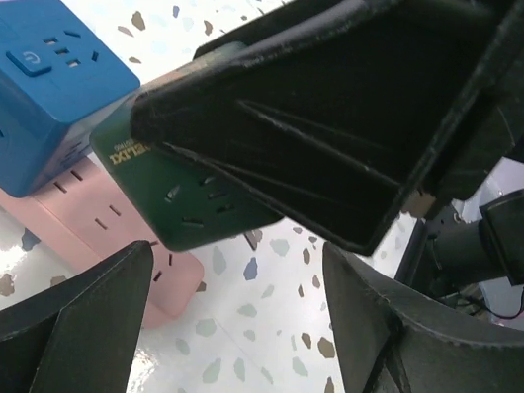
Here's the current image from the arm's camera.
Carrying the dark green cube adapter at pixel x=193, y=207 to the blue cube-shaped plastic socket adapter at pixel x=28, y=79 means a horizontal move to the left in the frame.
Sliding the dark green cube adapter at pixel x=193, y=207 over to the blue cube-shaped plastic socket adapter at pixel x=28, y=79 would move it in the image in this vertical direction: up.
